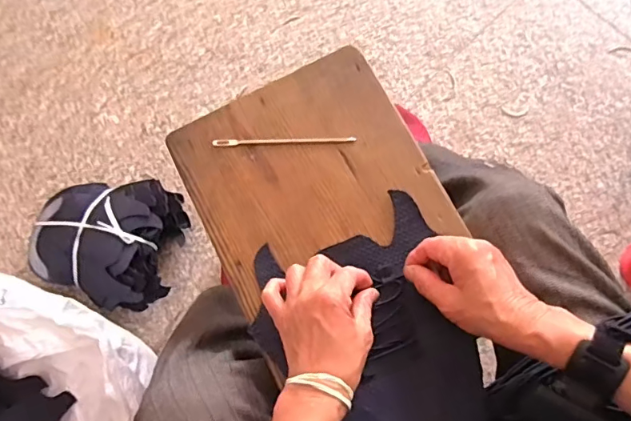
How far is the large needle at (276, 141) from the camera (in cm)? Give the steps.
Endpoints: (211, 143), (356, 141)
Real span ≈ 15.1 cm
Span in the image = √((356 − 211)² + (143 − 141)²) = 145 px
Focal length ≈ 490 px
Distance from the camera = focal length × real span / span in the image = 490 × 15.1 / 145 = 51.0 cm
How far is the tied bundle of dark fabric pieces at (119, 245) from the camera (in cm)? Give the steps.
Endpoints: (30, 239), (183, 239)
Real span ≈ 28.2 cm
Span in the image = 183 − 30 = 153 px
Distance from the camera = focal length × real span / span in the image = 490 × 28.2 / 153 = 90.3 cm
